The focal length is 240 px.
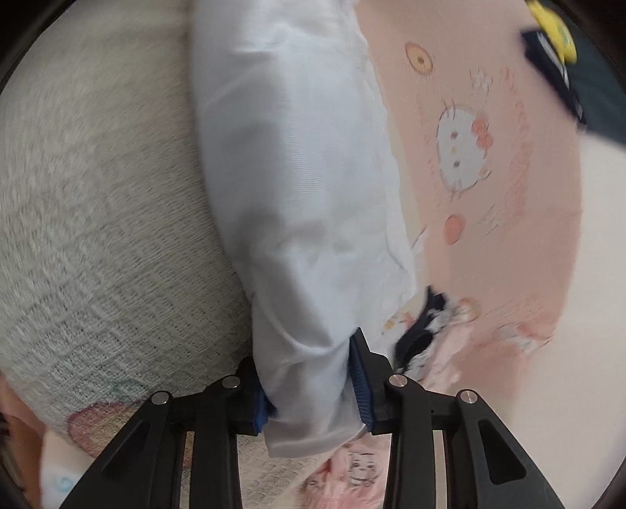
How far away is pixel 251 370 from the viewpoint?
0.078 meters

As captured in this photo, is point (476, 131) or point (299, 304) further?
point (476, 131)

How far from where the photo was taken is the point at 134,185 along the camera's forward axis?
6.1cm

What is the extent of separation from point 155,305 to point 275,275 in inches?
1.73

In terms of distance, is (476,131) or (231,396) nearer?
(231,396)

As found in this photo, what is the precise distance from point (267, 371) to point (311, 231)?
0.049 m

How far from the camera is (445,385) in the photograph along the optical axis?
267 millimetres

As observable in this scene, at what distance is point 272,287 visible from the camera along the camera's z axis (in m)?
0.075

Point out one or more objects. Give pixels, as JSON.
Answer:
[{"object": "cream knitted blanket", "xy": [98, 235]}]

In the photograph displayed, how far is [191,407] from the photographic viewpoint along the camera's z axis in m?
0.059

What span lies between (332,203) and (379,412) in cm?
7.5

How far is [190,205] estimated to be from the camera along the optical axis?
0.078 m

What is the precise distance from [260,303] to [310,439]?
0.201 ft

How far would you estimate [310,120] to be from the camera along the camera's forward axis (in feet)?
0.247

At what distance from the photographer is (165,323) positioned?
0.237 feet

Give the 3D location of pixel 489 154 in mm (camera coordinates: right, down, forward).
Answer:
(335, -212, 327)

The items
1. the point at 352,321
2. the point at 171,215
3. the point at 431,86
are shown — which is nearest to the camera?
the point at 171,215

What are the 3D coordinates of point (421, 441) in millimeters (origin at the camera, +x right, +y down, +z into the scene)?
(27, 43, 43)
